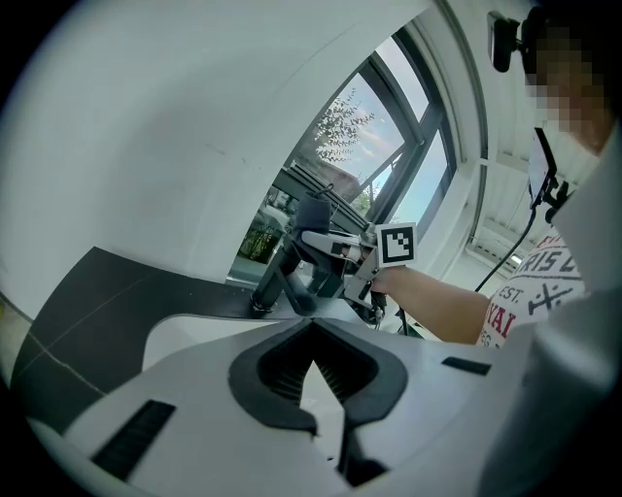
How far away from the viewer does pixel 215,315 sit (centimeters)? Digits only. 24
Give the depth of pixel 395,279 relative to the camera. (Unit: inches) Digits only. 9
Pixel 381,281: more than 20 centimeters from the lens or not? Yep.
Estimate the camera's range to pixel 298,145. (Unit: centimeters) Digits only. 52
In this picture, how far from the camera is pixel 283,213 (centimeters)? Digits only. 79
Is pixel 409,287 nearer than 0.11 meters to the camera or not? Nope.
